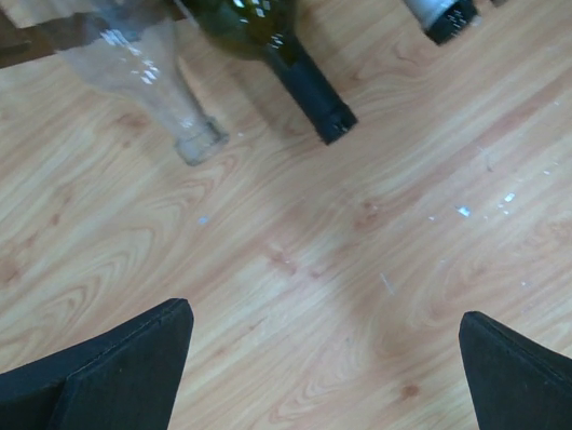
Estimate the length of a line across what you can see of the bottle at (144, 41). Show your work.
Actual size ≈ 5.7 cm
Edges: (99, 87), (170, 16)
Size in the image = √((170 - 99)² + (87 - 16)²) = 100 px
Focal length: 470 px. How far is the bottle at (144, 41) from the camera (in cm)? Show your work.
Distance from the camera = focal length · actual size / size in the image = 470 · 5.7 / 100 = 26.8 cm
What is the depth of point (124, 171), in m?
0.416
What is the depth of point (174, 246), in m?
0.424
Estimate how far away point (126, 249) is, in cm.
42.5
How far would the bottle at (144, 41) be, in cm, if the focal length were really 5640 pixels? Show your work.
Distance from the camera = focal length · actual size / size in the image = 5640 · 5.7 / 100 = 321.5 cm
